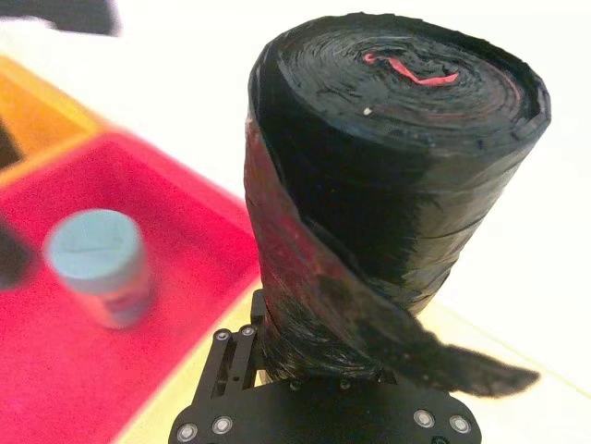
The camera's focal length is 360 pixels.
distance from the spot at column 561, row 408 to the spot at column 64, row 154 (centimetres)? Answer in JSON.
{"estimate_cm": 35.7}
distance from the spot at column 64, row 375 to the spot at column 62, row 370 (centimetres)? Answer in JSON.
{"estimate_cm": 0.3}
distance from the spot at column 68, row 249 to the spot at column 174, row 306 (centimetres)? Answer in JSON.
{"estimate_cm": 9.1}
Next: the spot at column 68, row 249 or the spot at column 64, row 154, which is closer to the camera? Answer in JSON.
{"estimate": "spot at column 68, row 249"}
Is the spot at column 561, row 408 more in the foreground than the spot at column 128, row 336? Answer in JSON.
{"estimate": true}
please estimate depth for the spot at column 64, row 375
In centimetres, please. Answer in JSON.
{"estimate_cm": 23.3}
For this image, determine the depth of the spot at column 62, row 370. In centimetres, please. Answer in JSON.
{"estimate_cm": 23.4}
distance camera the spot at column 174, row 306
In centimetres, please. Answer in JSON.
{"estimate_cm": 27.0}
